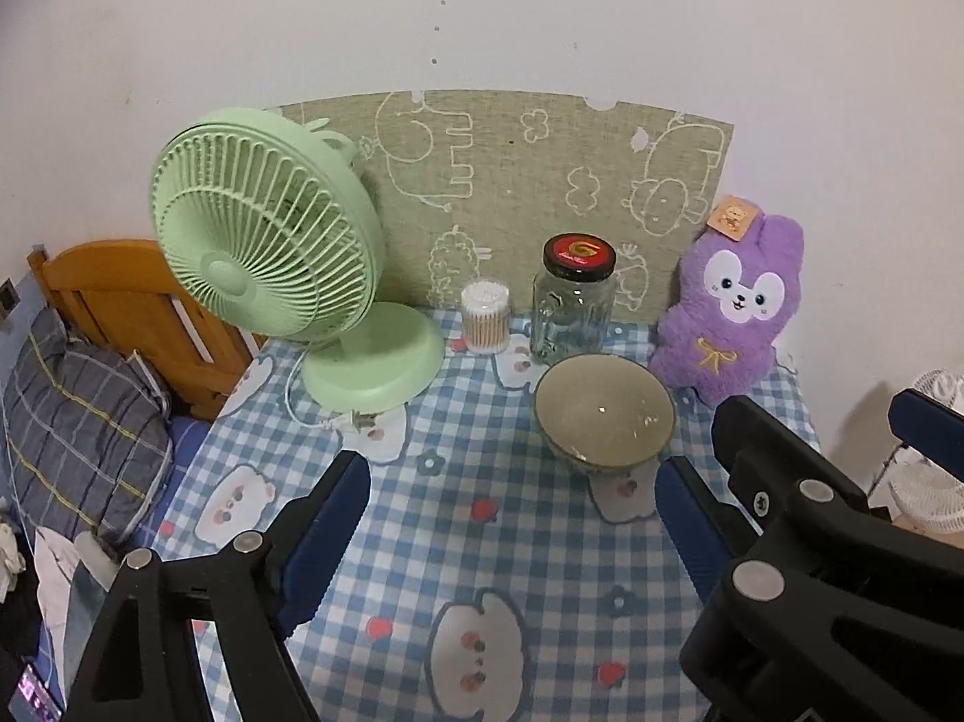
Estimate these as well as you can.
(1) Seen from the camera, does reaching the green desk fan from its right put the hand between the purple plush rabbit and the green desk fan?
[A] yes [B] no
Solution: A
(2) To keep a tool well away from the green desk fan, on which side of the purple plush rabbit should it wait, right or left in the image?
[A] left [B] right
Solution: B
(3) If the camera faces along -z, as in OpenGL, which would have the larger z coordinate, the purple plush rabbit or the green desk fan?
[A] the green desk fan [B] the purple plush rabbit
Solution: A
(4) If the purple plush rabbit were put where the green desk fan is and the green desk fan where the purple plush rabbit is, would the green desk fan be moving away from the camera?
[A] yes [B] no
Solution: A
